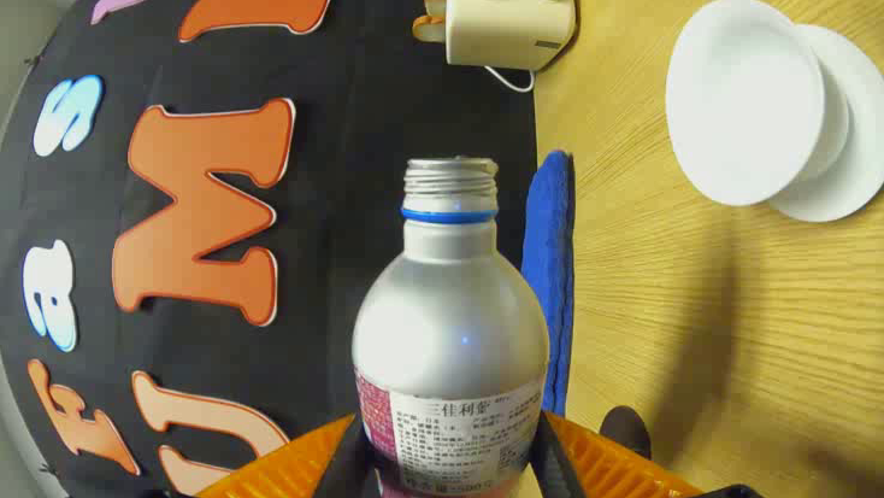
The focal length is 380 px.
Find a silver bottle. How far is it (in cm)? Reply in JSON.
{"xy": [452, 330], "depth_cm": 9.5}
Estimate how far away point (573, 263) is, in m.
0.425
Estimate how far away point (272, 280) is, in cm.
50.3
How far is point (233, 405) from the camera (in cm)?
49.7
